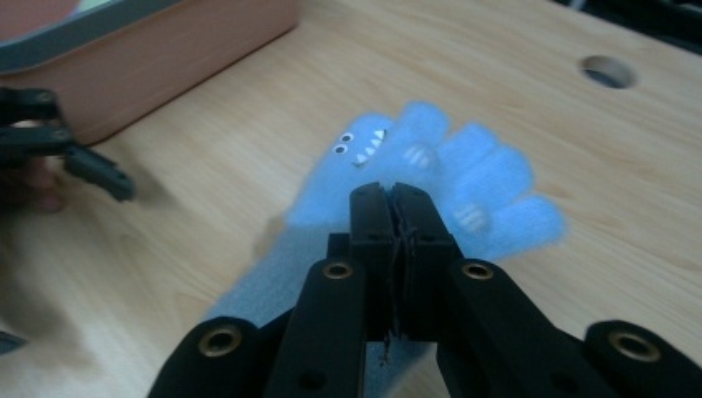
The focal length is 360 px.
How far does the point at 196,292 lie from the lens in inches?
8.36

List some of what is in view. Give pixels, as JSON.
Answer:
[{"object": "blue glove", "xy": [431, 178]}]

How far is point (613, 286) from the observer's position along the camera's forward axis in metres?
0.219

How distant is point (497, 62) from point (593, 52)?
10.4 cm

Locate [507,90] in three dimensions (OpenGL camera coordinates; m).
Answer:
(0.140, 0.096, -0.320)

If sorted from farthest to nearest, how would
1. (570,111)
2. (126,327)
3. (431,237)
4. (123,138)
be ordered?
(570,111) > (123,138) > (126,327) > (431,237)

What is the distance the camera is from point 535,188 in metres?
0.259

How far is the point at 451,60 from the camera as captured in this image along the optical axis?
34.1 cm

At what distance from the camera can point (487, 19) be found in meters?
0.384

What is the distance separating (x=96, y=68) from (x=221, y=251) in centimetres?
14.8

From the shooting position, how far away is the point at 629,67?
34.3cm

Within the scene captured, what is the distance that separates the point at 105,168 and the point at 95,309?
0.266 feet

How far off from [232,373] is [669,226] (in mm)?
305

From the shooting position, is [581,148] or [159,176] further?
[581,148]

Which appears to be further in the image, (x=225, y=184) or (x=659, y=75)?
(x=659, y=75)

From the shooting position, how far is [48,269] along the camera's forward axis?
8.57 inches

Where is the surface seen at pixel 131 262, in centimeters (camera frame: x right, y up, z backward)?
(-13.5, -4.0, -22.1)

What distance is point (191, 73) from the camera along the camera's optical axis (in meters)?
0.298
